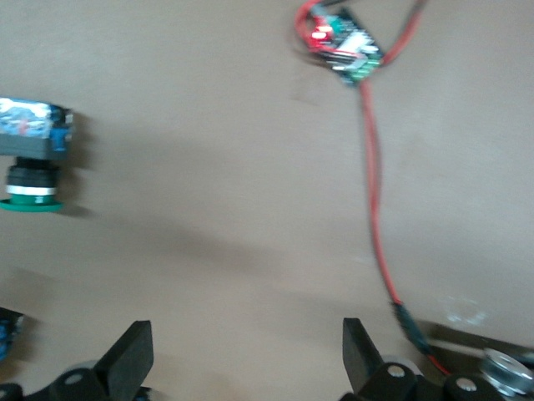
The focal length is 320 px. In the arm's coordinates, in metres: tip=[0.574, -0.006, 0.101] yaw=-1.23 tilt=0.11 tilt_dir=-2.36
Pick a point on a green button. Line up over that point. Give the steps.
Green button: pixel (32, 159)
Spot straight below the gripper: (251, 253)
Offset right in the picture ≈ -0.153 m
Offset up in the picture ≈ 0.084 m
Picture right, in the arm's axes = (cos(yaw), sin(yaw)) = (cos(-1.23), sin(-1.23)) = (0.334, -0.942)
Picture up, in the arm's axes = (-sin(yaw), cos(yaw)) = (0.942, 0.334)
Move = offset right × picture right + offset up × picture up = -0.153 × (0.334, -0.942) + 0.084 × (0.942, 0.334) = (0.028, 0.172) m
New position = tip + move = (0.574, -0.006) + (0.028, 0.172) = (0.602, 0.166) m
Length of the move = √(0.028² + 0.172²) = 0.174 m
Already lined up (within 0.02 m)? 0.174 ≥ 0.02, so no
